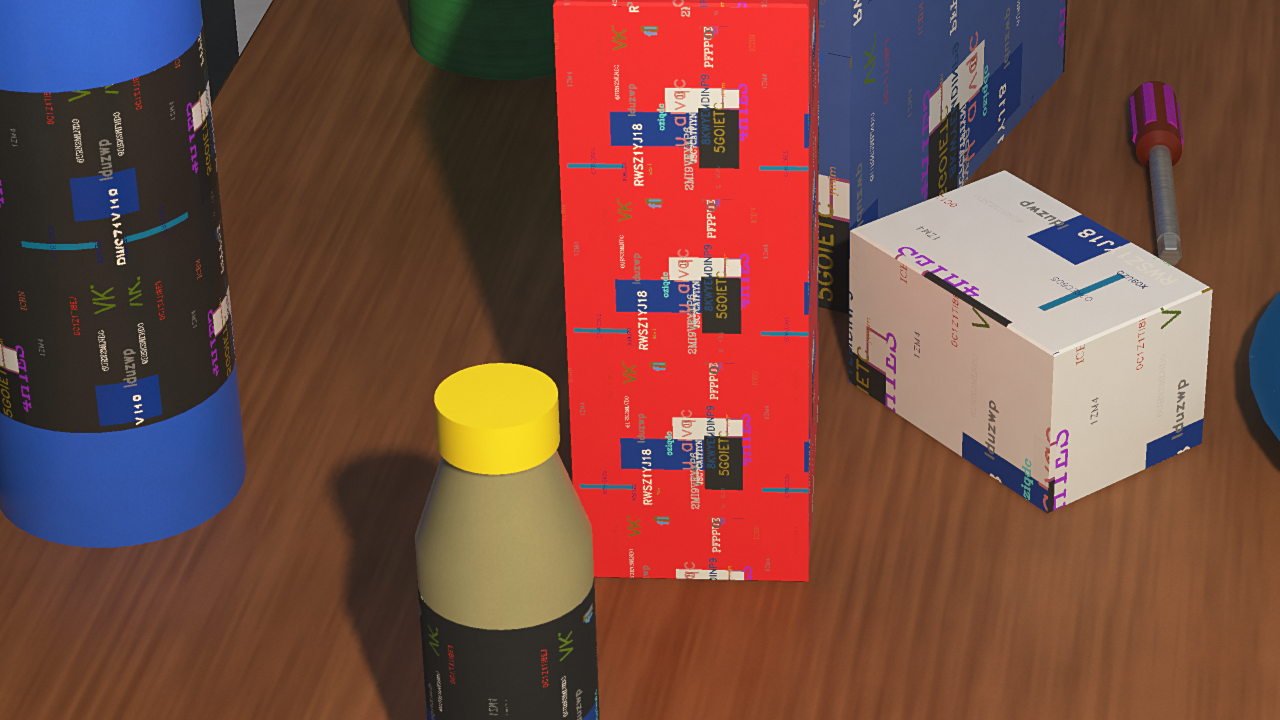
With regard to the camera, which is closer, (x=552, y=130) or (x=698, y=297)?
(x=698, y=297)

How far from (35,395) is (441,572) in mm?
202

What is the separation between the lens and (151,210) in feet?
3.264

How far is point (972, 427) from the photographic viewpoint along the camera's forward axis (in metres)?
1.064

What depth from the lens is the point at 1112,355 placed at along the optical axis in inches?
40.71

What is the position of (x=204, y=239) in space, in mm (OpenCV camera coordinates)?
(-125, -34, 1017)

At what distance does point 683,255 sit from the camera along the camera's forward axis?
967mm

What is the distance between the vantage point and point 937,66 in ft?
3.841

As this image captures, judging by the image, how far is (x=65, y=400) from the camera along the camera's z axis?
1019 mm

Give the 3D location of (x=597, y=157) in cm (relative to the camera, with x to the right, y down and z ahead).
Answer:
(-1.1, -5.4, 95.3)

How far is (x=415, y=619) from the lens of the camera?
1.010 metres

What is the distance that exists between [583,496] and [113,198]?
6.16 inches

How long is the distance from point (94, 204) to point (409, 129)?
29.1 cm

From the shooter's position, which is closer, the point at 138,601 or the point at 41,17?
the point at 41,17

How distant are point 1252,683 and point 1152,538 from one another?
0.241ft

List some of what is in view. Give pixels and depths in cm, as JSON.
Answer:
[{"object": "bottle", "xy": [505, 558], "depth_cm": 86.1}]

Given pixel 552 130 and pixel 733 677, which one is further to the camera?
pixel 552 130

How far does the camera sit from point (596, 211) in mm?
962
